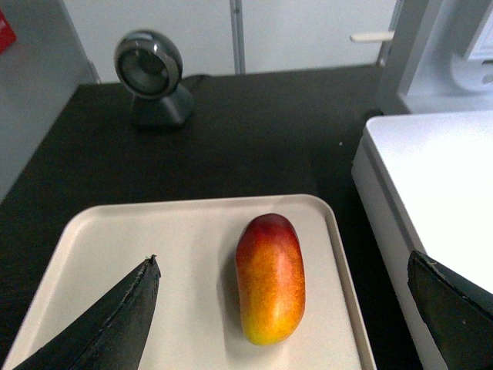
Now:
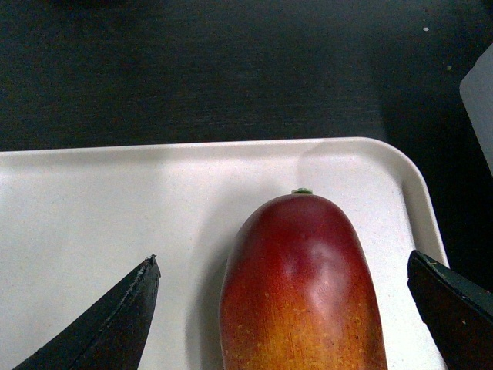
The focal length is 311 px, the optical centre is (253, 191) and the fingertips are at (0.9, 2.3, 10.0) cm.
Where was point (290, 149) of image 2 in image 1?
[267, 201]
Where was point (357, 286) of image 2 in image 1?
[294, 249]
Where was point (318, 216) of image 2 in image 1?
[277, 220]
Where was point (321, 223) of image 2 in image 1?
[279, 223]
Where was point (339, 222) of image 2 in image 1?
[287, 223]
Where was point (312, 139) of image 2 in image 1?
[278, 196]
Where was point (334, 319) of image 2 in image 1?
[284, 260]
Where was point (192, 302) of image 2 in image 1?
[219, 272]
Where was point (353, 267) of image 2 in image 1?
[293, 241]
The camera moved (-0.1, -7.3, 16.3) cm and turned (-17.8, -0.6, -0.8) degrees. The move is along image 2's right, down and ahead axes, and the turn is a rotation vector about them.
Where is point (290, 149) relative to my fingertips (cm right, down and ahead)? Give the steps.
In image 1: (267, 201)
Lens distortion: small
Without the rotation = (267, 201) rotated by (17.8, 0.6, 0.8) degrees = (271, 102)
Shift in y = 102 - 149 = -47 px
Pixels from centre = 102 - 191 = -89 px
Depth = (focal length * move down - pixels from centre * move ahead) / shift = (311 * (-7.3) - (-89) * 16.3) / (-47) = (-2270.3 - (-1450.7)) / (-47) = -819.6 / (-47) = 17.4 cm
Right of the camera = (x - centre x) * depth / focal length = (290 - 253) * 17.4 / 311 = 2.1 cm
Down from the camera = (y - centre y) * depth / focal length = (149 - 191) * 17.4 / 311 = -2.3 cm
Offset = (right, down, depth) - fingertips = (2.1, -2.3, 17.4) - (0.9, 2.3, 10.0) = (1.2, -4.6, 7.4) cm
Between the fingers? no
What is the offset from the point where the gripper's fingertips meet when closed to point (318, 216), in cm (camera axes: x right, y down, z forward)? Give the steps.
In image 1: (277, 220)
Lens distortion: small
Without the rotation = (277, 220) rotated by (17.8, 0.6, 0.8) degrees = (281, 123)
Shift in y = 123 - 216 = -93 px
Pixels from centre = 123 - 191 = -68 px
Depth = (focal length * move down - pixels from centre * move ahead) / shift = (311 * (-7.3) - (-68) * 16.3) / (-93) = (-2270.3 - (-1108.4)) / (-93) = -1161.9 / (-93) = 12.5 cm
Right of the camera = (x - centre x) * depth / focal length = (318 - 253) * 12.5 / 311 = 2.6 cm
Down from the camera = (y - centre y) * depth / focal length = (216 - 191) * 12.5 / 311 = 1.0 cm
Offset = (right, down, depth) - fingertips = (2.6, 1.0, 12.5) - (0.9, 2.3, 10.0) = (1.7, -1.3, 2.5) cm
Between the fingers? no
